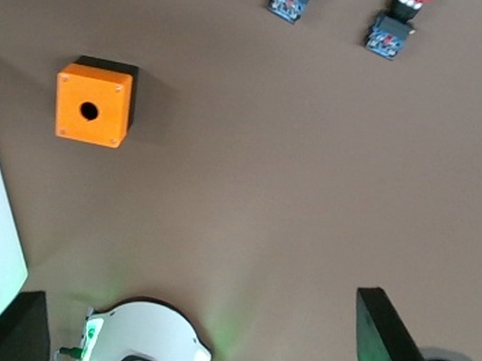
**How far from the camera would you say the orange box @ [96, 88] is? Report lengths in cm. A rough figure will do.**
Approx. 56 cm

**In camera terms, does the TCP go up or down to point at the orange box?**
Up

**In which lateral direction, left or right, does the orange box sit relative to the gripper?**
Left

